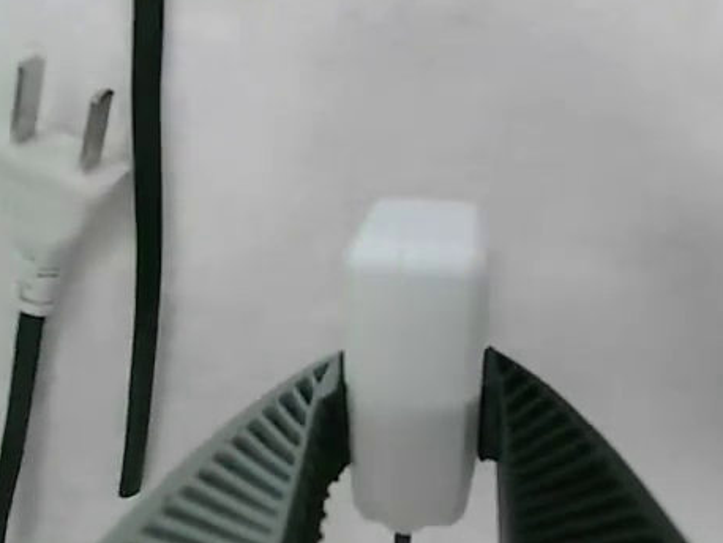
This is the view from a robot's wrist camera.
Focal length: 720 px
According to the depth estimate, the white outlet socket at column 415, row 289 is 10.5cm from the camera.
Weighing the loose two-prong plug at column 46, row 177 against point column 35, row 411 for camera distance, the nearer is the loose two-prong plug at column 46, row 177.
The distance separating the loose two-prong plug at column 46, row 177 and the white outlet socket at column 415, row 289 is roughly 7.1cm.
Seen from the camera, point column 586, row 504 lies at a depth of 8.9cm.
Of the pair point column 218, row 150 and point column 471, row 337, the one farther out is point column 218, row 150.
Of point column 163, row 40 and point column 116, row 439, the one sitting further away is point column 116, row 439.
